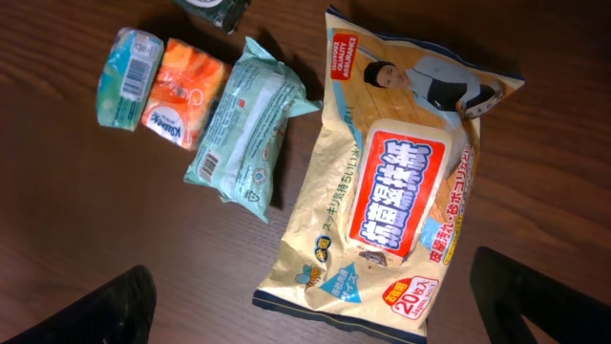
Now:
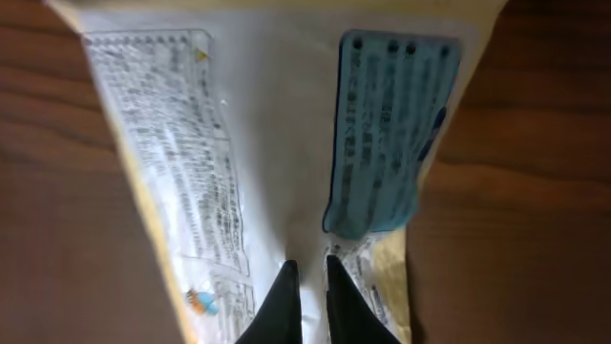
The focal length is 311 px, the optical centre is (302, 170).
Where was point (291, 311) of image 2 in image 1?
on the gripper
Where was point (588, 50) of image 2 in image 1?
out of view
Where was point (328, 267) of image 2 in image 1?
on the gripper
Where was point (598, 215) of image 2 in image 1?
out of view
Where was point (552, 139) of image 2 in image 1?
out of view
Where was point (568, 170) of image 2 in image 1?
out of view
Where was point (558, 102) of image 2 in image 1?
out of view
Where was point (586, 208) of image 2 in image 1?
out of view
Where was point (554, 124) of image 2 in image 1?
out of view
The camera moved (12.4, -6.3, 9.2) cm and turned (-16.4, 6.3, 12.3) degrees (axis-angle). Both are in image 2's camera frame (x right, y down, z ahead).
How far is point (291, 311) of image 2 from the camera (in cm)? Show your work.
Match in image 1: it moves with the camera, so can't triangulate
Depth by eye ≈ 7.2 cm
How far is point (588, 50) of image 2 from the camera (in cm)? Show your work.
Match in image 1: out of view, so can't triangulate
Depth by eye ≈ 11.9 cm
